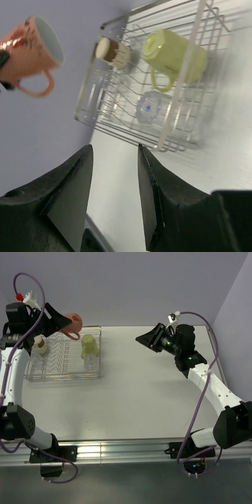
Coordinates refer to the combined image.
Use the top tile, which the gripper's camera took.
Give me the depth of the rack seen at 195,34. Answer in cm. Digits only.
41.1
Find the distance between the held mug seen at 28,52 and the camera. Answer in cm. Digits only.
32.8
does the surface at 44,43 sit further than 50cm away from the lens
No.
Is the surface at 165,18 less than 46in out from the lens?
Yes.
